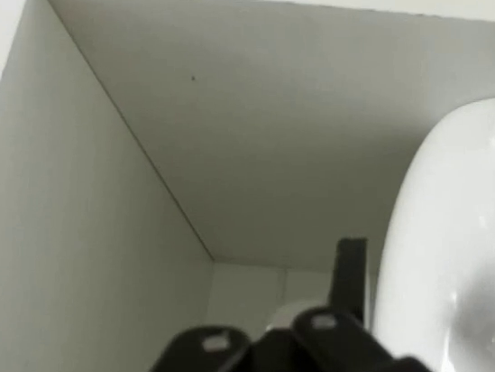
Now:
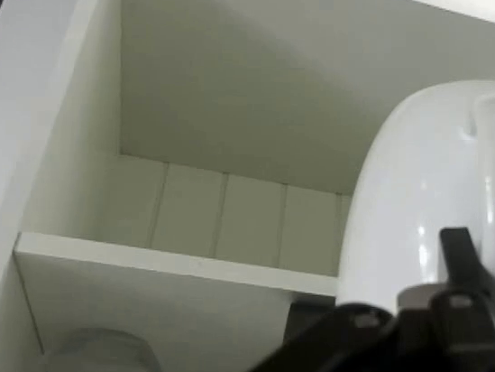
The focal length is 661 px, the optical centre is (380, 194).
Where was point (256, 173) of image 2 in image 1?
out of view
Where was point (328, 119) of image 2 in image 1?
out of view
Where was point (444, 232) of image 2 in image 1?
moved
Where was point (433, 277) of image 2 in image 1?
moved
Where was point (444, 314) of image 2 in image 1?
on the gripper
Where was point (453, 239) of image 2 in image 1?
on the gripper
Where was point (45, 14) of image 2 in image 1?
out of view
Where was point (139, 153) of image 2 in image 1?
out of view
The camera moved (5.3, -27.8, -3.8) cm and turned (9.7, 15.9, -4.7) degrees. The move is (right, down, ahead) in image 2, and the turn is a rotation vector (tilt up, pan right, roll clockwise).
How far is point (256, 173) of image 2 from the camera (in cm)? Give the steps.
Same point in image 1: out of view, so can't triangulate
Estimated depth ≈ 72.6 cm
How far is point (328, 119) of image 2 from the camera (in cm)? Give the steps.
Same point in image 1: out of view, so can't triangulate
Estimated depth ≈ 64.6 cm
